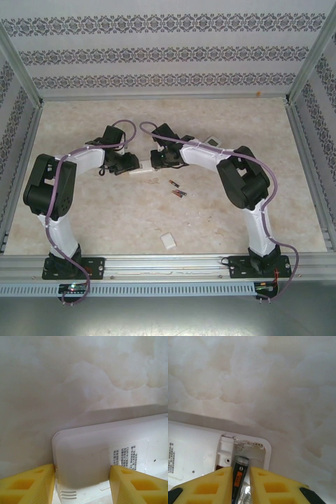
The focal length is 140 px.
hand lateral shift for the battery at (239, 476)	0.001 meters left.
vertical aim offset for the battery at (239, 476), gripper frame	0.005 meters down.
